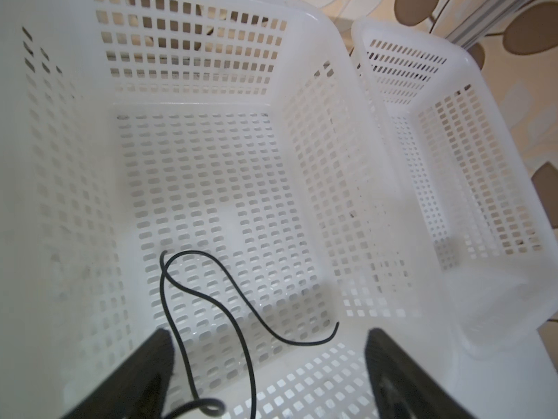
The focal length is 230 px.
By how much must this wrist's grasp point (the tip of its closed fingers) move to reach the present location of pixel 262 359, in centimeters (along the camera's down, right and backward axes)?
(8.3, -1.2, -12.9)

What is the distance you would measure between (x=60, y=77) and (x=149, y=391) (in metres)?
0.200

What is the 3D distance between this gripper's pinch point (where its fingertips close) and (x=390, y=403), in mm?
44

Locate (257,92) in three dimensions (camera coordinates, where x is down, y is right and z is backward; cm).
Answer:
(-13.4, -2.7, -28.5)

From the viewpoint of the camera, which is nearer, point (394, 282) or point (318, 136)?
point (394, 282)

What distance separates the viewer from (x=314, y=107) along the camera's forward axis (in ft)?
0.857

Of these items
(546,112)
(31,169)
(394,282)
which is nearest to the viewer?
(31,169)

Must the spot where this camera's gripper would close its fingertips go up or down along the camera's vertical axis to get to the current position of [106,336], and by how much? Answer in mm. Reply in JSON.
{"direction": "down", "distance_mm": 24}

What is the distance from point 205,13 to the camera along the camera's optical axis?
0.197 meters

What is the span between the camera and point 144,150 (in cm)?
22.4

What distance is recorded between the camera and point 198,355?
201mm

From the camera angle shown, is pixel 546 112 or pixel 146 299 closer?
pixel 146 299

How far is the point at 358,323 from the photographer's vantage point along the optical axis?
9.84 inches

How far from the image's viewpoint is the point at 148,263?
0.202 metres

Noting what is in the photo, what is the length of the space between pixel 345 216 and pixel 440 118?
0.299 meters

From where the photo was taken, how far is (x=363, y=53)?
0.251 metres

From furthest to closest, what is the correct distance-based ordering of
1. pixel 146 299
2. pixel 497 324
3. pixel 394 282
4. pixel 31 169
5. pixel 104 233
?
pixel 497 324
pixel 394 282
pixel 146 299
pixel 104 233
pixel 31 169

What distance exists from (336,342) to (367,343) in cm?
19.3

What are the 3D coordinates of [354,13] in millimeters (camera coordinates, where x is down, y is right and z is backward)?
(-264, 108, -340)

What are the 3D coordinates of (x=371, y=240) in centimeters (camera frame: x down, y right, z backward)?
(2.8, 9.0, -23.1)

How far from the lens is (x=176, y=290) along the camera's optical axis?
0.206 m

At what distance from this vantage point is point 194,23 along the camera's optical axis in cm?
19.9

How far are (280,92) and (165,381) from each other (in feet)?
0.935

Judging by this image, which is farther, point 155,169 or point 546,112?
point 546,112

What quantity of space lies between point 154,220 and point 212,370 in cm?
13.6

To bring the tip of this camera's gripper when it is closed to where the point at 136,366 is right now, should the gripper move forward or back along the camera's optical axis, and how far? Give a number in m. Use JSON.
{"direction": "back", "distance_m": 0.025}

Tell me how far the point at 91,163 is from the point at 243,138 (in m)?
0.151
